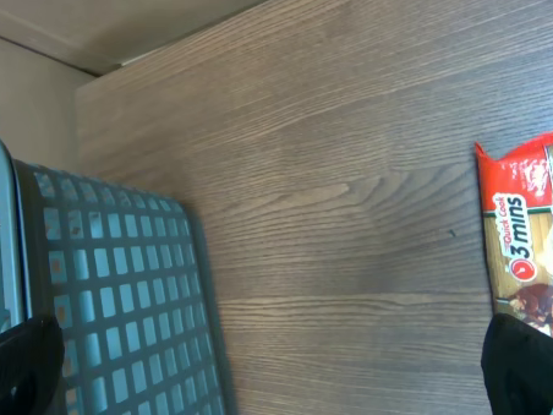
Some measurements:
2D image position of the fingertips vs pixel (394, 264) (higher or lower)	lower
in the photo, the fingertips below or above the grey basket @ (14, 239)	below
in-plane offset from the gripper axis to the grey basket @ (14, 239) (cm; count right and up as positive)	(-18, -8)
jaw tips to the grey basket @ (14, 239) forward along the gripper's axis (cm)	17
